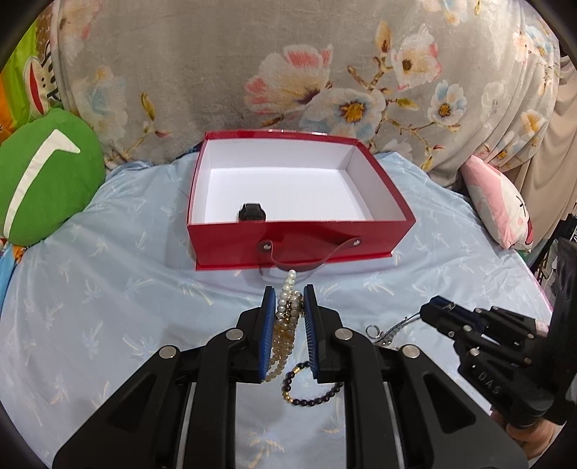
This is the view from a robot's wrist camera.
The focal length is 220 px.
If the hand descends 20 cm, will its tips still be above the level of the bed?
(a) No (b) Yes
(a)
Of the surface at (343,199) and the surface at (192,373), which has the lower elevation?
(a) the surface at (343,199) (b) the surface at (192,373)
(a)
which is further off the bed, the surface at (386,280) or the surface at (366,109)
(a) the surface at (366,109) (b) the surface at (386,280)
(a)
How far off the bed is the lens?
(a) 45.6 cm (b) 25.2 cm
(b)
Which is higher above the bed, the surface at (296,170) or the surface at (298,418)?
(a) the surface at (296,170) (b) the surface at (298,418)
(a)
